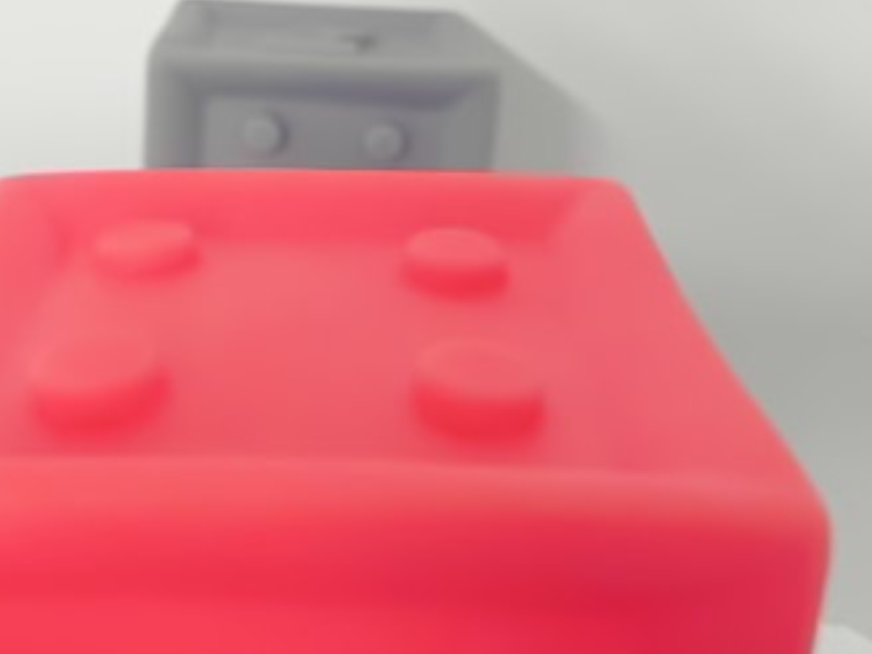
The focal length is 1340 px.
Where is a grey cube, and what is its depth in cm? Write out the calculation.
Location: (259, 86)
Edges: (150, 83), (498, 86)
Apparent size = √((498 − 150)² + (86 − 83)²) = 348 px
Actual size ≈ 5.3 cm
Distance = focal length × actual size / apparent size = 1340 × 5.3 / 348 = 20.4 cm
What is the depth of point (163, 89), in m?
0.20
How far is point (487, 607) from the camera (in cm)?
7.3
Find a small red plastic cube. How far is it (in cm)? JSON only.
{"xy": [336, 564], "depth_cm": 7.2}
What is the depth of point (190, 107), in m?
0.20
